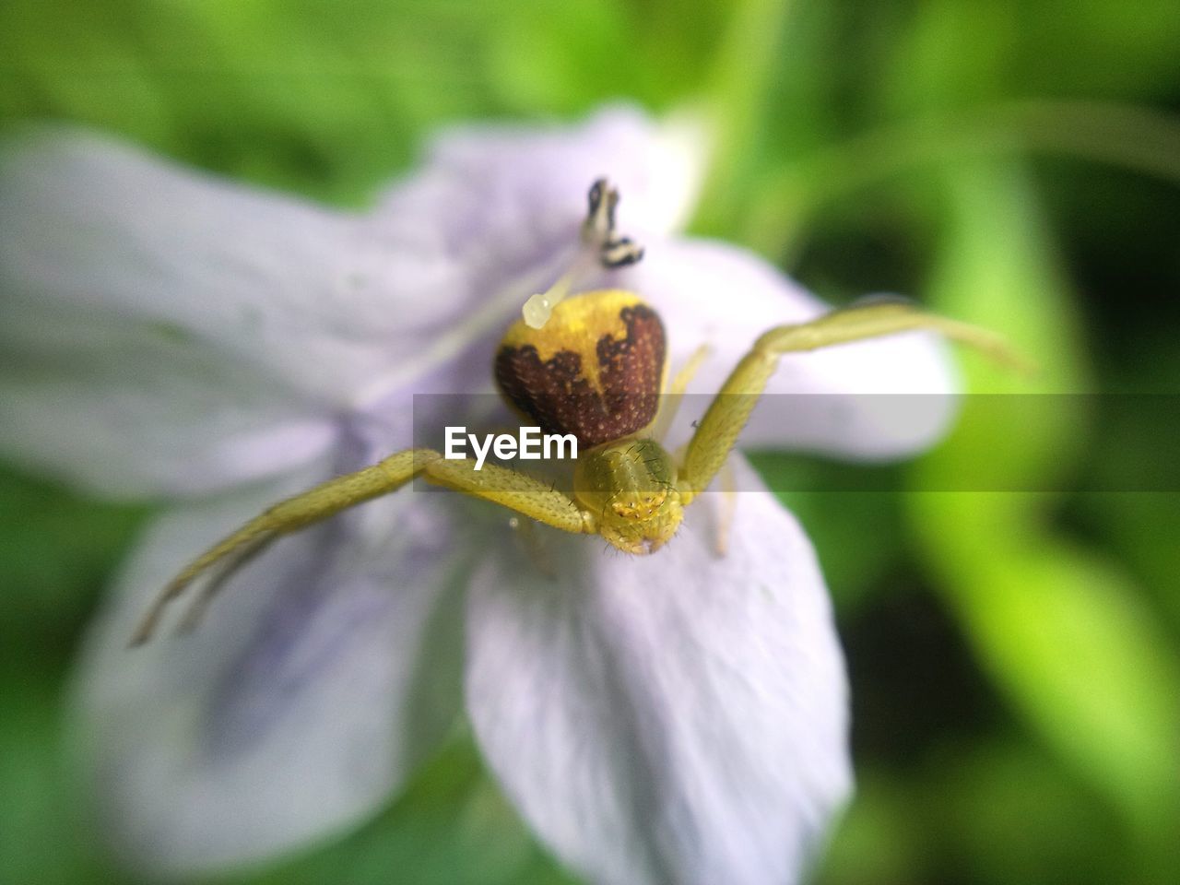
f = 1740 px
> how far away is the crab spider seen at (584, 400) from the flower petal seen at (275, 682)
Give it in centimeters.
My estimate is 1.0 centimeters.
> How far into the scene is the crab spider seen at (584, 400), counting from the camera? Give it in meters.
Roughly 0.034 meters.
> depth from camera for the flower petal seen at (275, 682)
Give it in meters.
Close to 0.039 meters.
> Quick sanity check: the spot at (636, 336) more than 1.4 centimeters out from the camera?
Yes.
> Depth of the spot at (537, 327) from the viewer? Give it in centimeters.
3.3 centimeters, roughly.
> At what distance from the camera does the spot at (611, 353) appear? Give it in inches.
That's 1.3 inches.
